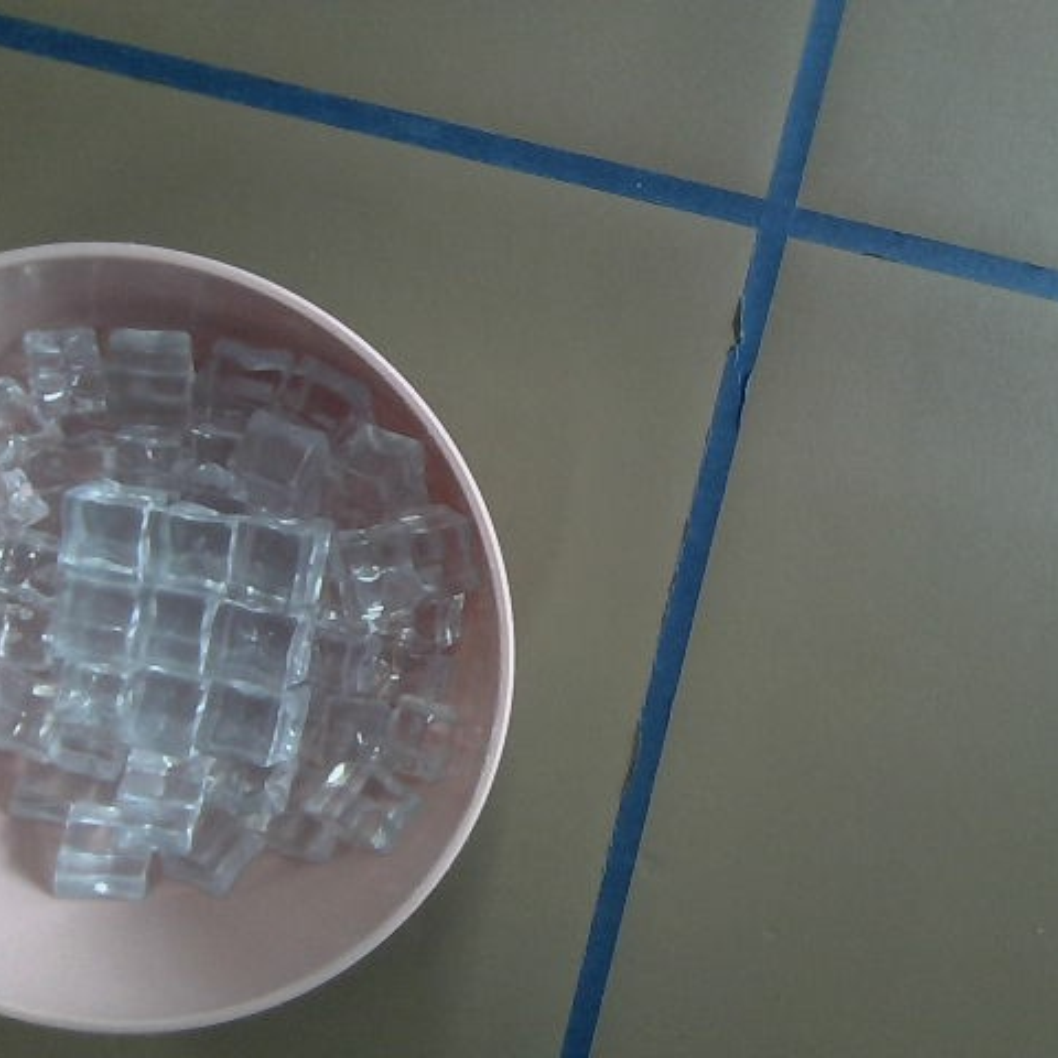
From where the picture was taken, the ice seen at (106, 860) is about thirty centimetres away.
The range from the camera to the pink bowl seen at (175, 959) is twenty-nine centimetres.
